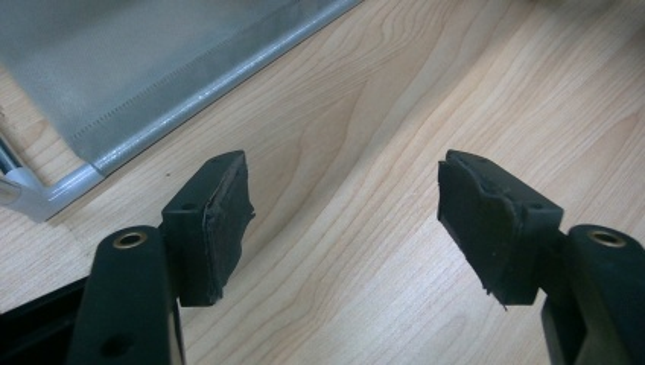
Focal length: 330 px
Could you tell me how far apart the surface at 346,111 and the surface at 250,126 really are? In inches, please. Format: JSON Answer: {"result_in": 2.3}
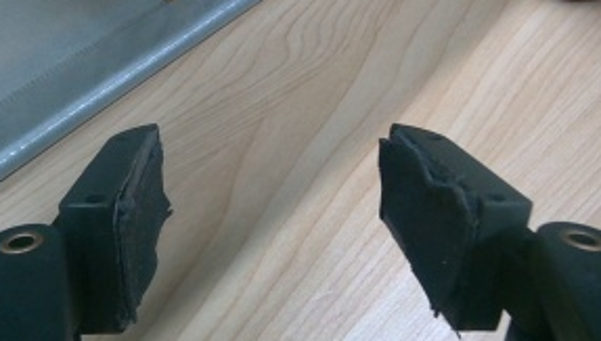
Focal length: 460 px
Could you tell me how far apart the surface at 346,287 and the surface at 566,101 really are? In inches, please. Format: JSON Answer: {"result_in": 5.8}
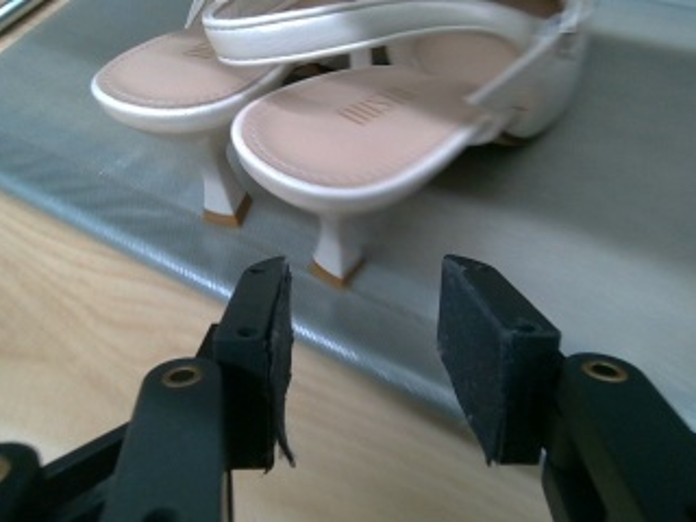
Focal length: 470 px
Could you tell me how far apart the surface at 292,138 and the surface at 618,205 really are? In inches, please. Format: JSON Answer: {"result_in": 5.4}
